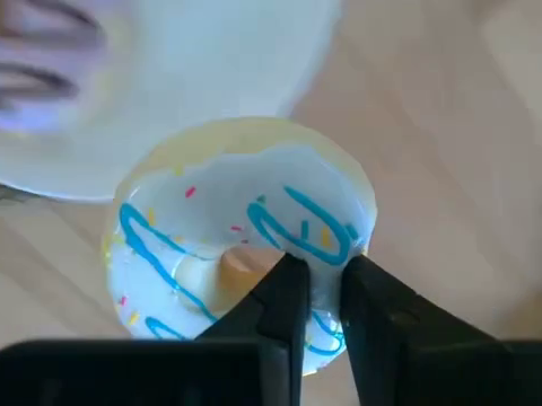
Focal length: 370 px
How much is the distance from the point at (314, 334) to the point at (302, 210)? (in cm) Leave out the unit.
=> 3.5
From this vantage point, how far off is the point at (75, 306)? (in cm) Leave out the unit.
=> 20.5
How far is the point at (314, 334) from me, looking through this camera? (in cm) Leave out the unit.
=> 9.9
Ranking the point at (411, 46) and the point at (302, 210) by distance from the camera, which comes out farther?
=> point at (411, 46)
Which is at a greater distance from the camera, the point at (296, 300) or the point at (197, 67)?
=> point at (197, 67)
